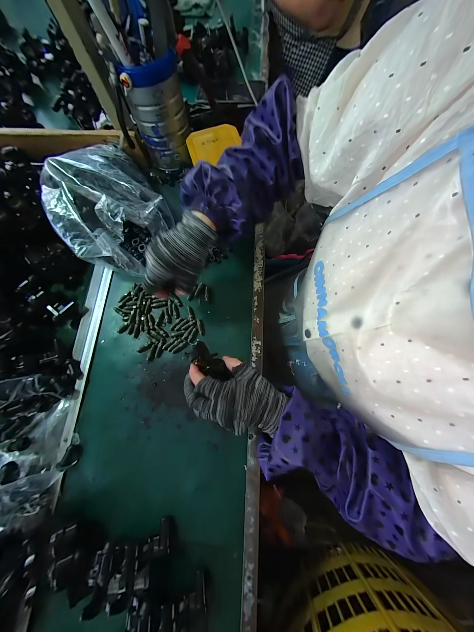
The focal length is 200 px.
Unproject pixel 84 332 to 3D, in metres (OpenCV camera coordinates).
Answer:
(-0.269, 0.029, 0.355)

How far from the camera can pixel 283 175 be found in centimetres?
27.2

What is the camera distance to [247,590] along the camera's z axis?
26.1cm

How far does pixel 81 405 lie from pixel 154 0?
57.3cm

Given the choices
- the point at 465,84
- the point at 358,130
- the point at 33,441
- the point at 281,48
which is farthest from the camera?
the point at 281,48

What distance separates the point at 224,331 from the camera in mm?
352

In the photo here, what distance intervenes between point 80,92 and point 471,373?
0.842m

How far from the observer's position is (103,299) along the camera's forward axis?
1.223 feet

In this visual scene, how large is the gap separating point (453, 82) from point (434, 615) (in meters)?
0.649

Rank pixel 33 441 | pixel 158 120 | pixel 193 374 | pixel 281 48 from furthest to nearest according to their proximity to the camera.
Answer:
pixel 281 48 > pixel 158 120 > pixel 33 441 > pixel 193 374

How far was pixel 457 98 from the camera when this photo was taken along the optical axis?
0.137 metres

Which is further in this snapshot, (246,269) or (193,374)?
(246,269)

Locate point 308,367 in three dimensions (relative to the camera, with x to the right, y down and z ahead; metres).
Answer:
(0.126, 0.091, 0.355)

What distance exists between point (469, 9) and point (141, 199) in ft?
1.224

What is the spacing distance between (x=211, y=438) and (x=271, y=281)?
378 mm

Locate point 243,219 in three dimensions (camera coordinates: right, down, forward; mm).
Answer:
(9, -122, 256)

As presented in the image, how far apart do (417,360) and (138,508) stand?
1.299 feet

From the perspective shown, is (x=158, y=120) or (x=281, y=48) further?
(x=281, y=48)

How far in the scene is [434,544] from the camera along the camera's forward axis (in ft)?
0.642

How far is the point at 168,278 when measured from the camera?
26.0cm

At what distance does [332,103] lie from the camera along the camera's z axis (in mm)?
199

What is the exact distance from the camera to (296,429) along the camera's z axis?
0.731 ft

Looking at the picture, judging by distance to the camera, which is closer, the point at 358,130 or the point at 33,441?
the point at 358,130
